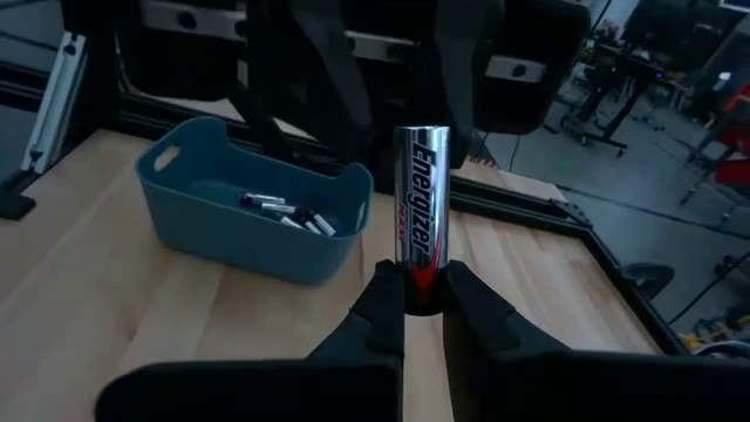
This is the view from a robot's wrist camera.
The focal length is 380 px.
Question: Is the teal bin at x=206, y=227 positioned on the right or on the left of the battery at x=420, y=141, as seen in the image?
Answer: left

Question: If someone dragged the teal bin at x=206, y=227 to the battery, would that drag bring the object closer to the camera or farther from it?
Answer: closer

Question: Quick one: in the image, is the teal bin at x=206, y=227 down or up from the battery?
Answer: down

